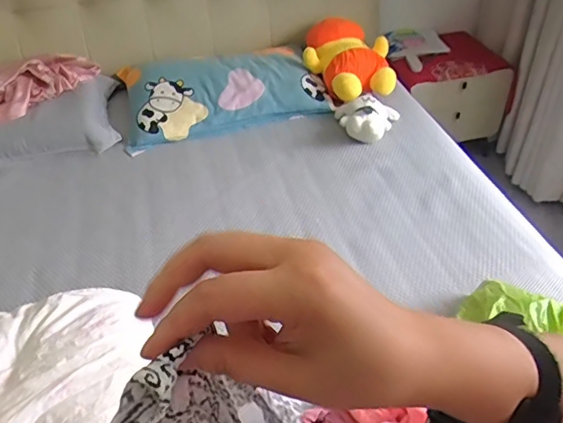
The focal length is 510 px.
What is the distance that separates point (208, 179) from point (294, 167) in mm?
278

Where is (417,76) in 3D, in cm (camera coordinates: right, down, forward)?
(60.3, -59.9, 226.7)

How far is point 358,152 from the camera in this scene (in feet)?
5.35

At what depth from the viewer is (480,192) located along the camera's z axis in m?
1.46

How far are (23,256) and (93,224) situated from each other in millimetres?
187

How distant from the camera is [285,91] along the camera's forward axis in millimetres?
1771

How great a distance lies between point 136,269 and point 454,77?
1613 millimetres

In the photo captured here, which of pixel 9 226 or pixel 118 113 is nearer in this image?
pixel 9 226

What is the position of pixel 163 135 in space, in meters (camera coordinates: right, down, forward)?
(-0.385, -0.246, 1.668)

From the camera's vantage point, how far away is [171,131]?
1.67 m

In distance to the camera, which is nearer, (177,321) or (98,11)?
(177,321)

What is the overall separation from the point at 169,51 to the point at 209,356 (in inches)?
73.80

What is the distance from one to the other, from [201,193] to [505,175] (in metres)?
1.82

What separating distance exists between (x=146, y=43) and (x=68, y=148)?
0.54 m

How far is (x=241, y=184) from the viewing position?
1579mm

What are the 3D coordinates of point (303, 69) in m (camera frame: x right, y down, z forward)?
(0.080, -0.508, 1.823)

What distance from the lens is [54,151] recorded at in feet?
5.31

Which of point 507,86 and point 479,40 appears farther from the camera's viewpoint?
point 479,40

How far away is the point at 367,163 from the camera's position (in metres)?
1.57

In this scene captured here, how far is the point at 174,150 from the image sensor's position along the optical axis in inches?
65.32

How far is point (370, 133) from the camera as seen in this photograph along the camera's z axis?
1.59m

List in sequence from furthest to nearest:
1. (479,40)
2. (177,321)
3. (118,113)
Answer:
(479,40) > (118,113) > (177,321)

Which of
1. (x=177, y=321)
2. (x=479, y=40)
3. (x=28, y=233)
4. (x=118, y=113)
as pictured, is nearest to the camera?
(x=177, y=321)
